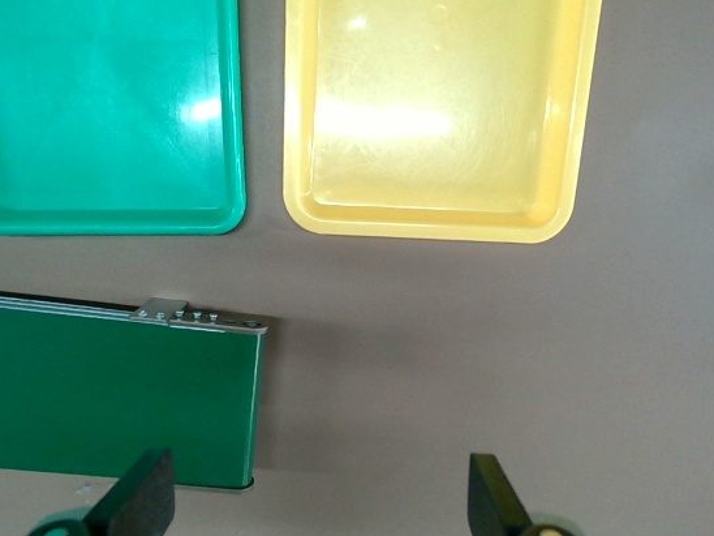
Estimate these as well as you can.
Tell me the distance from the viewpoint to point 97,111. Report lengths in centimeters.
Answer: 45.5
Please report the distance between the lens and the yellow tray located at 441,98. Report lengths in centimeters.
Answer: 46.3
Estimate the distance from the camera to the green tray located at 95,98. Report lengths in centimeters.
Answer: 45.3
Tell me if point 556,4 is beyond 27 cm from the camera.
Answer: Yes
